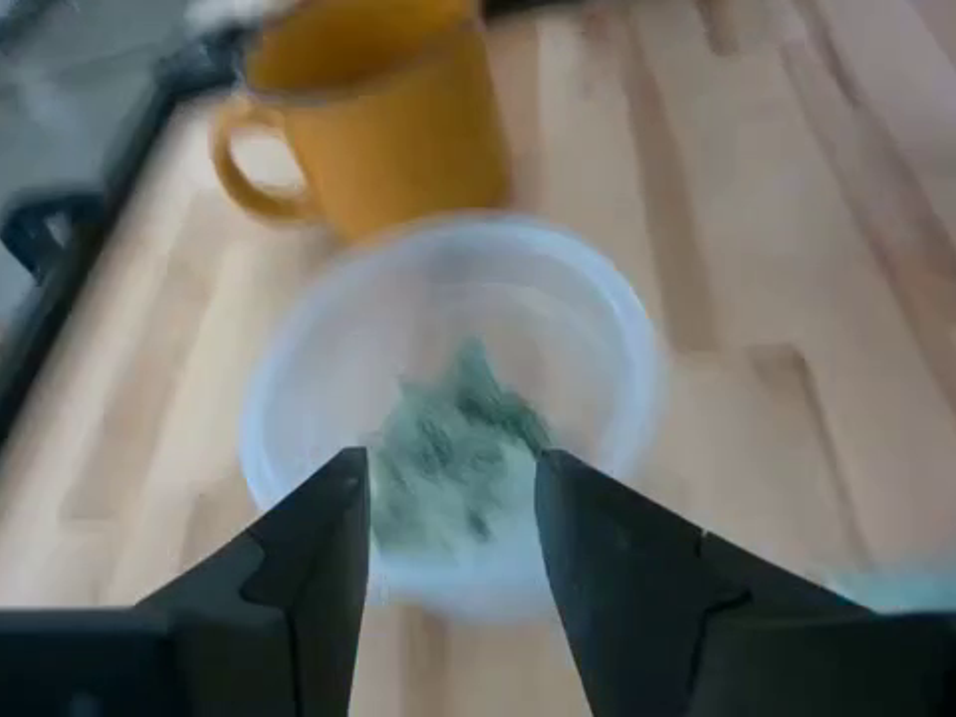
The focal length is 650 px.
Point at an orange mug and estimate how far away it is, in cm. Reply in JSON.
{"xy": [387, 138], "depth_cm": 25.9}
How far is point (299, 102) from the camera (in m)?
0.250
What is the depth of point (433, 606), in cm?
21.4
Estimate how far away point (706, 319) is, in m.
0.241
